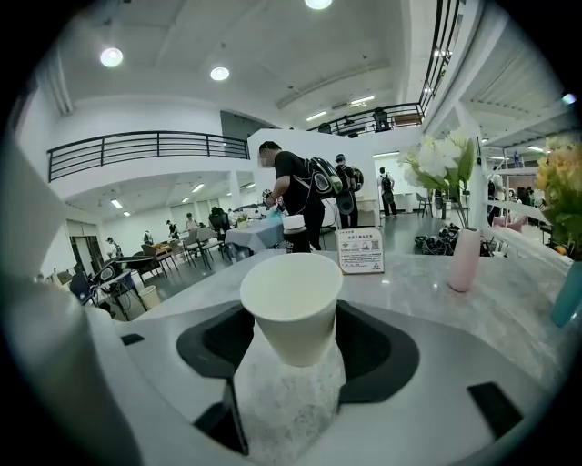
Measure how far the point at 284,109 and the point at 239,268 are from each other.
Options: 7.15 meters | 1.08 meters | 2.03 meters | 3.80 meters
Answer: 7.15 meters
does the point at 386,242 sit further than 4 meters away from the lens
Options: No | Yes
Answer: No
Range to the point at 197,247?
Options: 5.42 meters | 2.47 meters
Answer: 2.47 meters
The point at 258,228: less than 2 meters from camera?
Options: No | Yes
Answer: Yes
